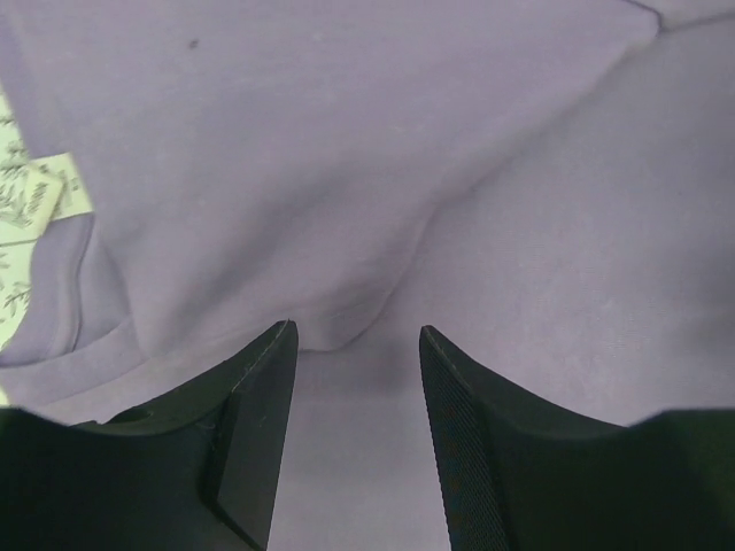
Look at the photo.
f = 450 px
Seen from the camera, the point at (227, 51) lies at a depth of 16.5 cm.
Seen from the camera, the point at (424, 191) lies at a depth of 16.4 cm.
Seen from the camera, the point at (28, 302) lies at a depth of 19.6 cm.
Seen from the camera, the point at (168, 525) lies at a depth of 6.0 cm.
